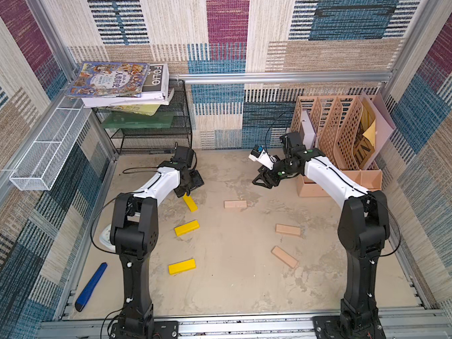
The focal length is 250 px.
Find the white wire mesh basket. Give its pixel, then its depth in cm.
(39, 165), 72.5 cm
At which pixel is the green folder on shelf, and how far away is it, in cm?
(111, 119), 101.4 cm
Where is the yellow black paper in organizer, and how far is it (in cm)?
(364, 145), 100.8 cm
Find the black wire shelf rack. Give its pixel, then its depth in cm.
(130, 129), 116.2 cm
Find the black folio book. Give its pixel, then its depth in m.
(156, 91), 0.815 m
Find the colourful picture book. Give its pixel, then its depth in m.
(97, 79), 0.828 m
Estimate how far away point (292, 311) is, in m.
0.798
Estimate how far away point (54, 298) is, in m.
0.838
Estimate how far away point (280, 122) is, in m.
1.162
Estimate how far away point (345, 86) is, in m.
1.019
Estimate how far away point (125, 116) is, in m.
1.002
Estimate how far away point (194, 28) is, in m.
0.829
